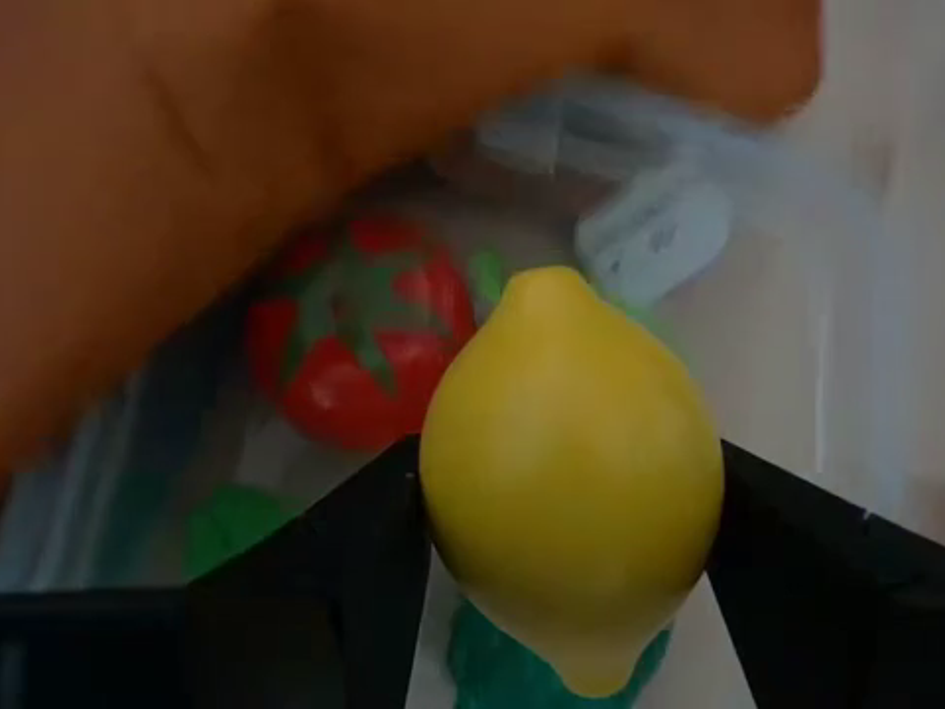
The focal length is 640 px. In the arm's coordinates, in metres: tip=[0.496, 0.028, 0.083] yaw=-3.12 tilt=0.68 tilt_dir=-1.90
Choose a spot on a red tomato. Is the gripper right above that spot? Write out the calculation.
Red tomato: pixel (353, 345)
Where the gripper would land: (563, 471)
Offset right in the picture ≈ -0.035 m
Offset up in the picture ≈ 0.029 m
Picture right, in the arm's axes = (cos(yaw), sin(yaw)) = (cos(-3.12), sin(-3.12)) = (-1.000, -0.022)
Picture up, in the arm's axes = (-sin(yaw), cos(yaw)) = (0.022, -1.000)
Move = offset right × picture right + offset up × picture up = -0.035 × (-1.000, -0.022) + 0.029 × (0.022, -1.000) = (0.036, -0.028) m
Goal = tip + move = (0.496, 0.028) + (0.036, -0.028) = (0.532, 0.000) m
Length of the move = √(0.036² + (-0.028)²) = 0.046 m
Lined up (within 0.02 m)? 0.046 ≥ 0.02, so no
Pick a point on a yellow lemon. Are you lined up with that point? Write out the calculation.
Yellow lemon: pixel (569, 473)
Where the gripper would land: (563, 471)
Offset right in the picture ≈ -0.010 m
Offset up in the picture ≈ -0.004 m
Picture right, in the arm's axes = (cos(yaw), sin(yaw)) = (cos(-3.12), sin(-3.12)) = (-1.000, -0.022)
Picture up, in the arm's axes = (-sin(yaw), cos(yaw)) = (0.022, -1.000)
Move = offset right × picture right + offset up × picture up = -0.010 × (-1.000, -0.022) + (-0.004) × (0.022, -1.000) = (0.010, 0.004) m
Goal = tip + move = (0.496, 0.028) + (0.010, 0.004) = (0.506, 0.032) m
Length of the move = √(0.010² + 0.004²) = 0.011 m
Lined up (within 0.02 m)? 0.011 < 0.02, so yes
